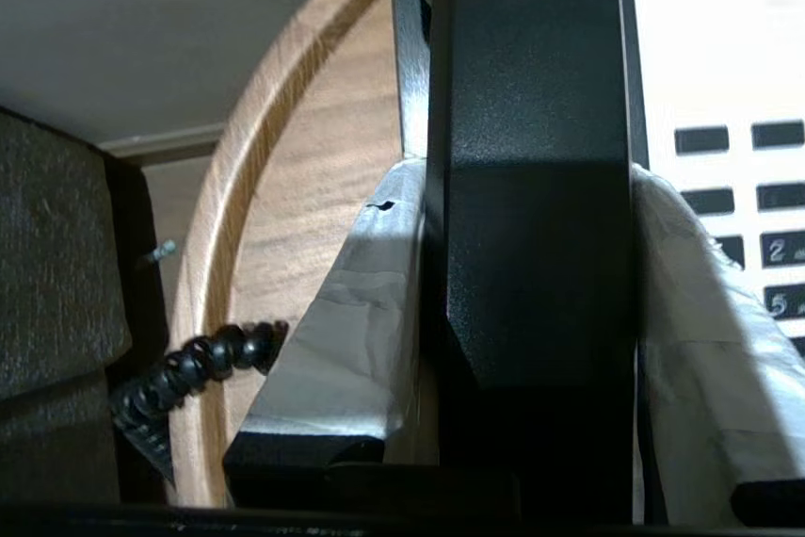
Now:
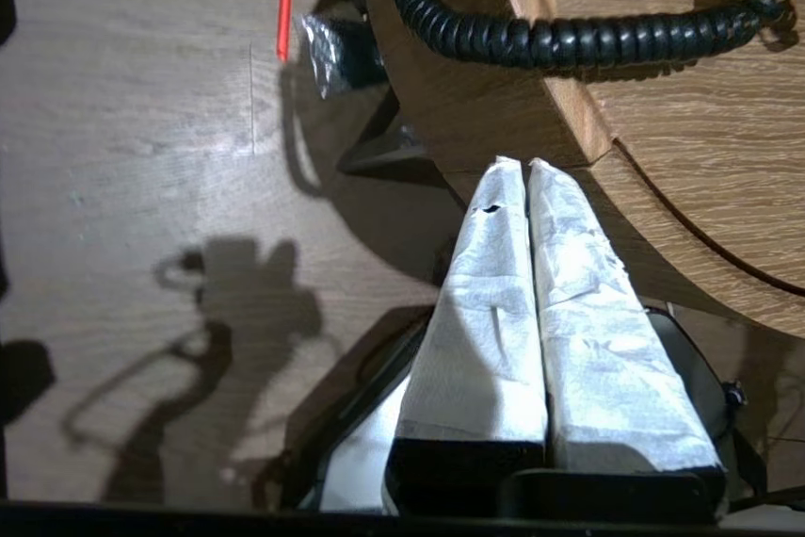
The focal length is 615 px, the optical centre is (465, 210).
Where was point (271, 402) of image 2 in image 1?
out of view
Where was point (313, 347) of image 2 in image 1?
out of view
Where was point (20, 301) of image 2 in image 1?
out of view
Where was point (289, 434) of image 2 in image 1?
out of view
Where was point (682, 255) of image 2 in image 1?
out of view
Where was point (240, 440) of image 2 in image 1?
out of view
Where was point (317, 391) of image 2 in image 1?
out of view
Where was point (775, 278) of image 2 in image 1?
out of view
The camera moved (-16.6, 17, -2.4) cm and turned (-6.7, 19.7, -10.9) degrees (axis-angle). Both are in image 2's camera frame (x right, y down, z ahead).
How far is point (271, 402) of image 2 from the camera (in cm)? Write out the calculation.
In image 1: out of view, so can't triangulate
Estimated depth ≈ 83.0 cm
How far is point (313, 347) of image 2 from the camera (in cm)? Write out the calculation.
In image 1: out of view, so can't triangulate
Estimated depth ≈ 85.0 cm
